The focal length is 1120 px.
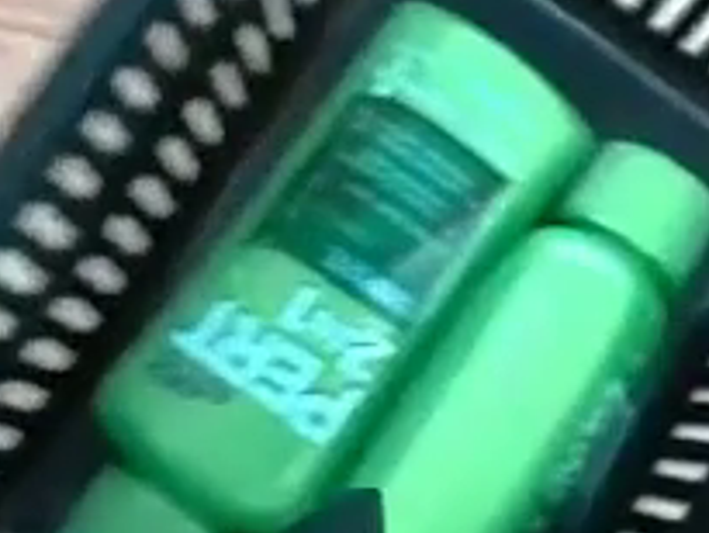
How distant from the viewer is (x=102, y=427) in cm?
17.8

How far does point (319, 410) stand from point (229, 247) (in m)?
0.026

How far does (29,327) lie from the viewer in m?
0.154

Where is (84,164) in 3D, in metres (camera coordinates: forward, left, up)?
(0.147, 0.032, 0.012)

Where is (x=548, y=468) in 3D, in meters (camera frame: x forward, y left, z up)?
(0.157, -0.028, -0.029)

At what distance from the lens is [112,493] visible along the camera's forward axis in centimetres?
15.9

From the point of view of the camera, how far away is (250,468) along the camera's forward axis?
0.156 metres

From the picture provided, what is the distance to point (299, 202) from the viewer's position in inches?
6.40

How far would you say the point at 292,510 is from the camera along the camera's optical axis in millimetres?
157

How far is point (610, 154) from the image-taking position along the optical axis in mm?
169

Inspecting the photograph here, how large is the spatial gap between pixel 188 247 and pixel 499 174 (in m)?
0.052

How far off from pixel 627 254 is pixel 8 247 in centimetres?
8.3

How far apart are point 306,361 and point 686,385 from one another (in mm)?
67

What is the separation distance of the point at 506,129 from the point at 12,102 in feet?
0.261

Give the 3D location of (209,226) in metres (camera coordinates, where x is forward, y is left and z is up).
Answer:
(0.186, 0.022, 0.006)

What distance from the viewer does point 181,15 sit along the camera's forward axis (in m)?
0.149

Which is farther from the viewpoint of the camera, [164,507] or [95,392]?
[95,392]

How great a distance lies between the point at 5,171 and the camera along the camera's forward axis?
136 millimetres
